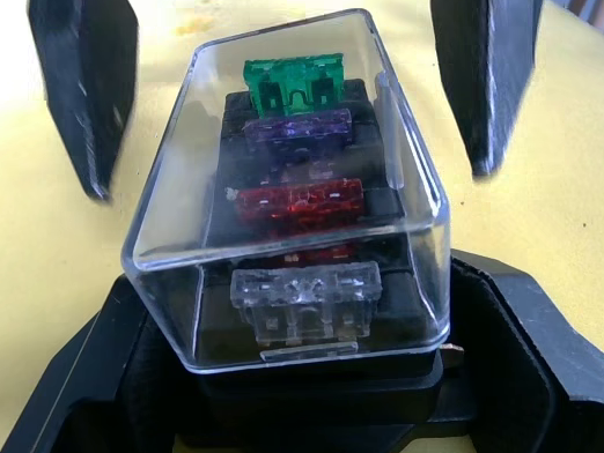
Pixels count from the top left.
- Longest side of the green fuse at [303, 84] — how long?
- 18 mm
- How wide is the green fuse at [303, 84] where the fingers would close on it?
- 11 mm
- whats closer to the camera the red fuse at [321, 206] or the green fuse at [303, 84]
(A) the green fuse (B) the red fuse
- B
